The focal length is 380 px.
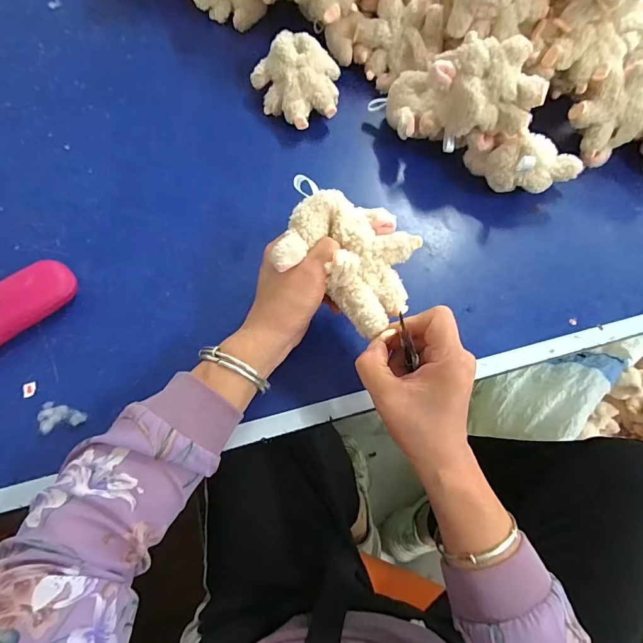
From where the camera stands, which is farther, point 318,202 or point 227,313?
point 227,313

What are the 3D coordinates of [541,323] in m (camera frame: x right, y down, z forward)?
(0.242, 0.002, 0.421)

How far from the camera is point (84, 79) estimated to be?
1.730ft

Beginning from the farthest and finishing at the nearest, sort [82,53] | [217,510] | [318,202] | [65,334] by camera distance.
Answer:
[82,53], [217,510], [65,334], [318,202]

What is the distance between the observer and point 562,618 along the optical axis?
0.921 feet

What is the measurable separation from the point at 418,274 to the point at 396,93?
0.769 feet

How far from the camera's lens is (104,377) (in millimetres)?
367

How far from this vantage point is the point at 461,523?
0.952 feet

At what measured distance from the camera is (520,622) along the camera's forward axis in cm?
27.5

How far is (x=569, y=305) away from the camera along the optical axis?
0.429 meters

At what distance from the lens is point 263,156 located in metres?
0.493

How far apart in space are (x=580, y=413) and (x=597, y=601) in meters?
0.315

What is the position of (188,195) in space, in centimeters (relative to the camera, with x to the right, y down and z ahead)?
(-16.1, -15.2, 46.4)

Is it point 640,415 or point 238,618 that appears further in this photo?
point 640,415

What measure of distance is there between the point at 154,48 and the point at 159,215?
30.2 centimetres

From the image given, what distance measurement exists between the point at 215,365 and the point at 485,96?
0.399 m

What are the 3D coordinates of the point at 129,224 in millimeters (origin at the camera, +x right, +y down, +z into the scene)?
(-218, -110, 436)

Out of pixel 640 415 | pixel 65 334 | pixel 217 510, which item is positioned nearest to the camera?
pixel 65 334

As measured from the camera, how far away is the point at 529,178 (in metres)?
0.439

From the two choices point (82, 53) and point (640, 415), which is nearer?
point (82, 53)

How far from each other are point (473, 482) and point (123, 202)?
1.524ft

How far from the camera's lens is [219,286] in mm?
414

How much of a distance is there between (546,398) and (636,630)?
371 millimetres
